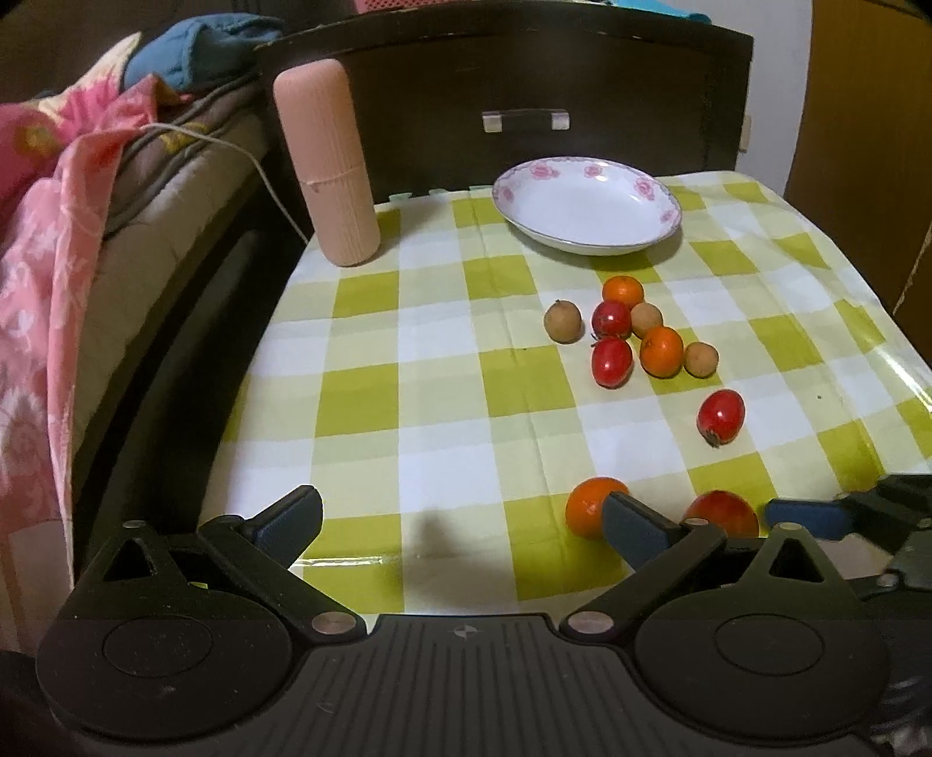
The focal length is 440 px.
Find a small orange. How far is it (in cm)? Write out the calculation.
Location: (583, 505)
Edge pixels: (575, 534), (608, 477)
Size in pixels = √((608 - 575)² + (534 - 477)²) = 66 px
Actual size ≈ 3.3 cm
Distance = focal length × actual size / size in pixels = 440 × 3.3 / 66 = 22.0 cm
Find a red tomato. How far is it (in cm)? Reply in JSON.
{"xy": [720, 418], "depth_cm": 23.2}
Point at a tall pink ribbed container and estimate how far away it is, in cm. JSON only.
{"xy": [312, 93], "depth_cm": 25.4}
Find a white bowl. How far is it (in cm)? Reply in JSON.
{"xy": [583, 206], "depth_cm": 41.4}
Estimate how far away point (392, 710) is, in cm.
4.3
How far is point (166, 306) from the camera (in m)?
0.265
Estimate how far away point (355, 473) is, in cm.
25.3
